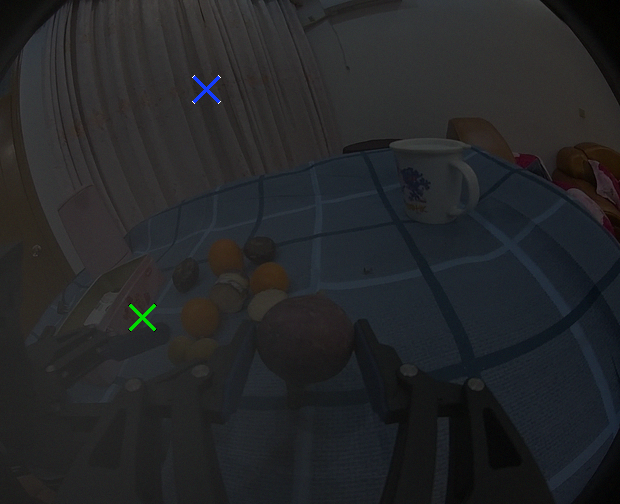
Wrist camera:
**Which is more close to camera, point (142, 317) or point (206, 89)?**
Point (142, 317).

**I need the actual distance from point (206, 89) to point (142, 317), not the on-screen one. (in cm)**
150.4 cm.

